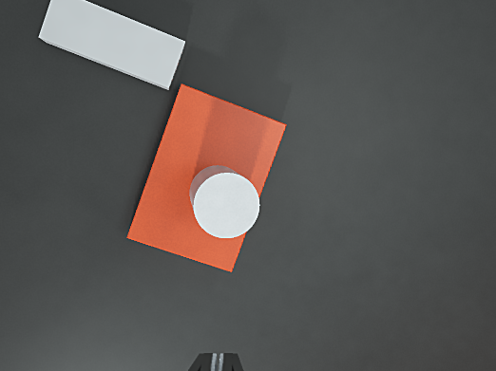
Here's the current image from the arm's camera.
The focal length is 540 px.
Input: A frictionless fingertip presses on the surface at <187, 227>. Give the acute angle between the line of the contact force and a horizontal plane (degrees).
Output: Approximately 90°
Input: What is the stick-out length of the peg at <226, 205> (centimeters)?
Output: Approximately 4.3 cm
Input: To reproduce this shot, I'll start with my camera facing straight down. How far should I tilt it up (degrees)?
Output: Approximately 10°
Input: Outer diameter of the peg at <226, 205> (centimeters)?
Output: Approximately 2.7 cm
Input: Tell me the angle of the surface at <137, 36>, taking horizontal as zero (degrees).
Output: Approximately 0°
